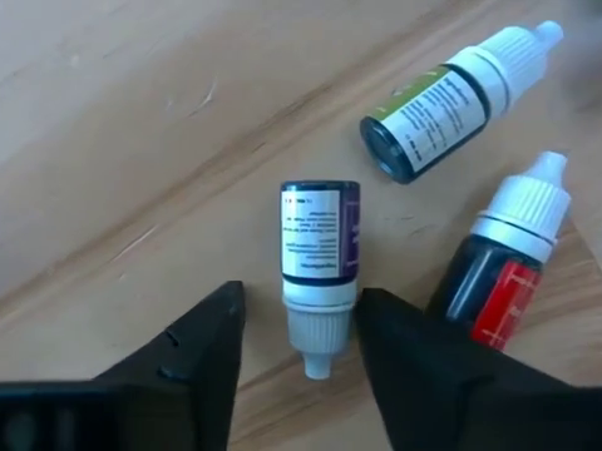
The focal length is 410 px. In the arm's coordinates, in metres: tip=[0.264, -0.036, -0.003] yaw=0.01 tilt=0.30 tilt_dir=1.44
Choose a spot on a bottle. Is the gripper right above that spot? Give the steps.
Bottle: pixel (435, 113)
Where the gripper would land: (303, 300)
Gap right in the picture ≈ 0.026 m
Gap up in the picture ≈ 0.046 m
Picture right, in the arm's axes = (cos(yaw), sin(yaw)) = (cos(0.01), sin(0.01)) = (1.000, 0.010)
Picture up, in the arm's axes = (-sin(yaw), cos(yaw)) = (-0.010, 1.000)
Move = gap right × picture right + gap up × picture up = 0.026 × (1.000, 0.010) + 0.046 × (-0.010, 1.000) = (0.026, 0.046) m
Goal = tip + move = (0.264, -0.036) + (0.026, 0.046) = (0.290, 0.010) m
Distance to move = √(0.026² + 0.046²) = 0.053 m
Lined up (within 0.02 m)? 0.053 ≥ 0.02, so no
